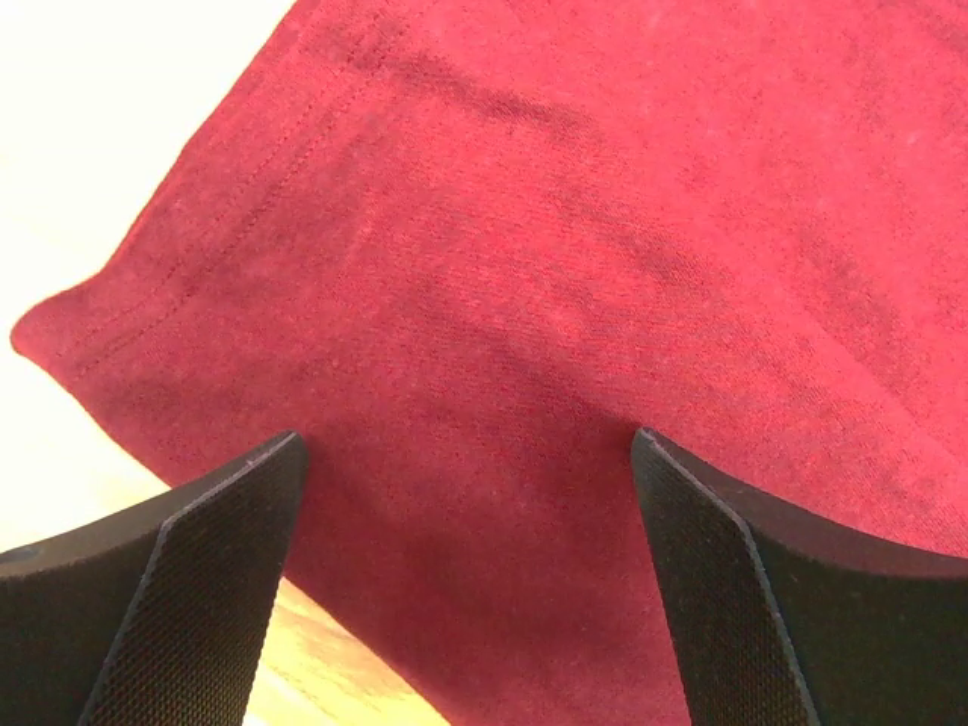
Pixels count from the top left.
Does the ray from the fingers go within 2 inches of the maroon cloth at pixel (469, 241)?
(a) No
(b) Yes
b
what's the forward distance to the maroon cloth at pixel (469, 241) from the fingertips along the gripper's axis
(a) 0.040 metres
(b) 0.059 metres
a
